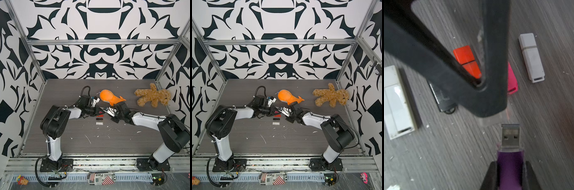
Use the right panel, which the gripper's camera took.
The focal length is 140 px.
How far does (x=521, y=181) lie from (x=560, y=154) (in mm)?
83

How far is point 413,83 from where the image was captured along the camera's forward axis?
0.479 feet

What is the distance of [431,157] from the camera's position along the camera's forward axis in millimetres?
136

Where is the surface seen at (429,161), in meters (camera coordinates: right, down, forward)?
(-0.040, 0.053, 0.136)

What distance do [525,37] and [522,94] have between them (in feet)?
0.206

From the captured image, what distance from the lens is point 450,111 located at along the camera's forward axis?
0.460 ft

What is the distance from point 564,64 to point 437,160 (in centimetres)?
17.2

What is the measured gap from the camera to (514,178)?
0.087 metres

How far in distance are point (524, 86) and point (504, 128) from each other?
0.082 m

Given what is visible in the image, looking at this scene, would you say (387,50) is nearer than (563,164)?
Yes

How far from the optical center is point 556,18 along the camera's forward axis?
0.555 feet

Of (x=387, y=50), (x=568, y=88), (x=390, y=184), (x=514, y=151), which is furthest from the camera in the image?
(x=568, y=88)

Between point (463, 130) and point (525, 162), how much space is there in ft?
0.227

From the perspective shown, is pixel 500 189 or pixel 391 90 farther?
pixel 391 90

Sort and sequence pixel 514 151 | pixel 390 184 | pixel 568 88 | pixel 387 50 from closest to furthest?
1. pixel 387 50
2. pixel 514 151
3. pixel 390 184
4. pixel 568 88

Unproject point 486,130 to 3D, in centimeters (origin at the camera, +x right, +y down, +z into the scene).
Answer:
(0.9, 3.3, 14.1)

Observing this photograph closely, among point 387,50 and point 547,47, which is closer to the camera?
point 387,50

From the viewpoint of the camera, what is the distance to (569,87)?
15.4cm

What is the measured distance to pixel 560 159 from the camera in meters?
0.140

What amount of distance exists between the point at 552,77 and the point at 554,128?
0.058 metres

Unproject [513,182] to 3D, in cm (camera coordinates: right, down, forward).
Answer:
(2.2, 5.1, 8.8)

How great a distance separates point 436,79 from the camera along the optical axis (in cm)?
6.0

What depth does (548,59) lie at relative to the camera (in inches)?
6.25
